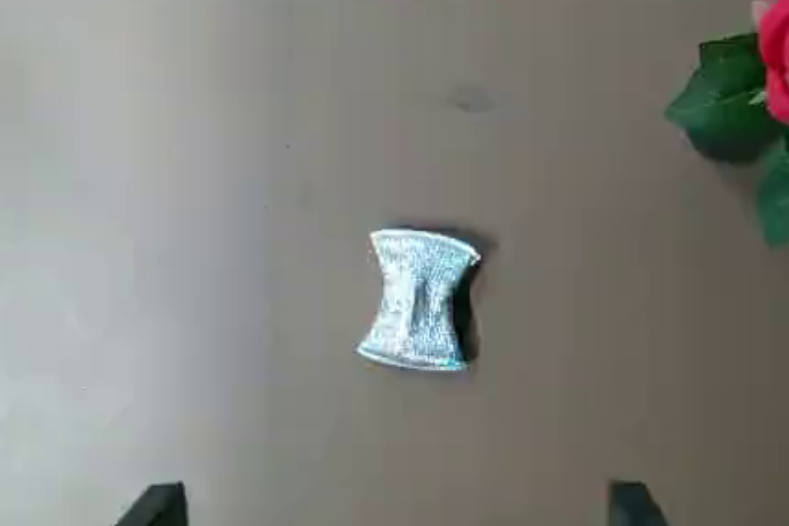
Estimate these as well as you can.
What's the camera's distance to the shiny silver wrinkled cloth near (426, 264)? Give it in inches. Round it.

~23 inches

